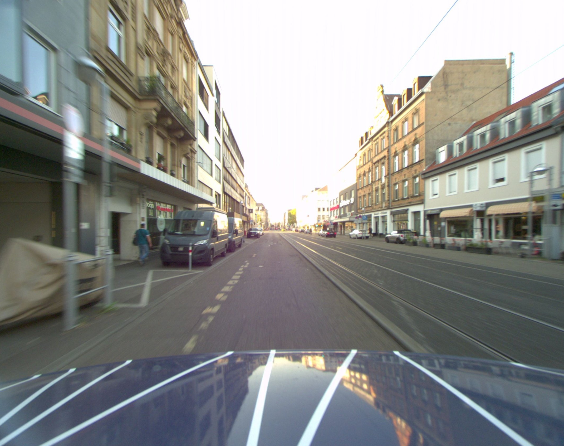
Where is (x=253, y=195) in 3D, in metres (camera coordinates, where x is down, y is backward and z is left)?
(-7.98, -69.86, 10.10)

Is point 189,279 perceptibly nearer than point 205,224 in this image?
Yes

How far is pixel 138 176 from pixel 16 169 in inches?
120

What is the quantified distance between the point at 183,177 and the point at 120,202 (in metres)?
8.98

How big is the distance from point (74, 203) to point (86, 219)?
0.66m

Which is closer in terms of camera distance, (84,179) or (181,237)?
(84,179)

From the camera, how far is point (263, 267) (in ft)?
33.3

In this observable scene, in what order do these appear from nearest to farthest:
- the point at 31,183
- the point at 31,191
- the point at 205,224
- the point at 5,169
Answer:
the point at 5,169 < the point at 31,183 < the point at 31,191 < the point at 205,224

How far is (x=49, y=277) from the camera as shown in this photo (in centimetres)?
340

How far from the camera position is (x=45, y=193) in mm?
7692

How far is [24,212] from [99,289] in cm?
670

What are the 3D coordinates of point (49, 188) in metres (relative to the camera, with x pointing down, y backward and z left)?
(-1.14, -7.44, 7.79)

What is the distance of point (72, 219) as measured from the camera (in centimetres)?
745

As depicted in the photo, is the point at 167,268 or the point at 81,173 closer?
the point at 81,173

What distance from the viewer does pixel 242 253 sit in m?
16.3

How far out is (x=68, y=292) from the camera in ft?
11.3

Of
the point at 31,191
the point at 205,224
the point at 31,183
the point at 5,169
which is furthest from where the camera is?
the point at 205,224

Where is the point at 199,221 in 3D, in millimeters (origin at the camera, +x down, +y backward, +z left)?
(-69, -10394, 3886)

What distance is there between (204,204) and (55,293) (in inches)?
646

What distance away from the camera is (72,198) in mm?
7454

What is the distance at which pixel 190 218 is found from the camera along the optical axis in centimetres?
1052

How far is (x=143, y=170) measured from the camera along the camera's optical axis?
8.76 metres

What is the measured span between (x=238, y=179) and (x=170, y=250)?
36.1 metres
